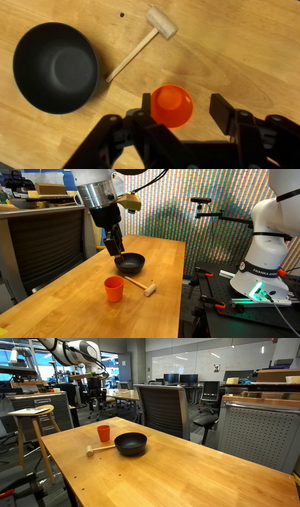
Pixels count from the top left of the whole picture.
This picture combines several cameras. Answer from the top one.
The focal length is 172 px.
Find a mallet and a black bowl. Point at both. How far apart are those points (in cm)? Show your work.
Mallet: pixel (135, 52), depth: about 35.6 cm
Black bowl: pixel (56, 68), depth: about 38.5 cm
Gap across the image: about 18.1 cm
Depth gap = 38.5 - 35.6 = 2.9 cm
Total distance = sqrt(gap across the image^2 + depth gap^2) = sqrt(18.1^2 + 2.9^2) = 18.3 cm
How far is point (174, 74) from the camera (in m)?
0.365
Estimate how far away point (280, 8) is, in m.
0.327
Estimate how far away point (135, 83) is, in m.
0.376
